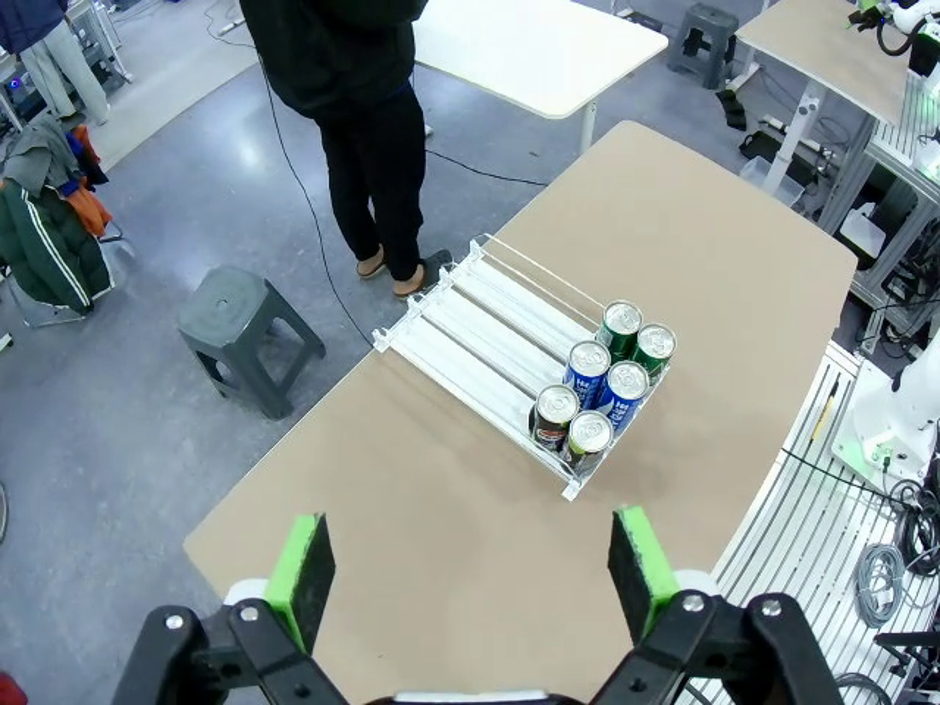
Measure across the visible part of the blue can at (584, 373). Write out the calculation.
Physical span ≈ 4.7 cm
Edge pixels: (567, 366), (602, 380)
Apparent span = √((602 - 567)² + (380 - 366)²) = 38 px
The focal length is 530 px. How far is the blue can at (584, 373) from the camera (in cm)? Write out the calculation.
Depth = focal length × physical span / apparent span = 530 × 4.7 / 38 = 65.6 cm
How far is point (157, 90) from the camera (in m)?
2.92
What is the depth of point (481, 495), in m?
0.70
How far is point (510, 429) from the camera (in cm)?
72.8
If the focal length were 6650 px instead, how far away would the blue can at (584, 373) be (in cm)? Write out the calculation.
Depth = focal length × physical span / apparent span = 6650 × 4.7 / 38 = 822.5 cm
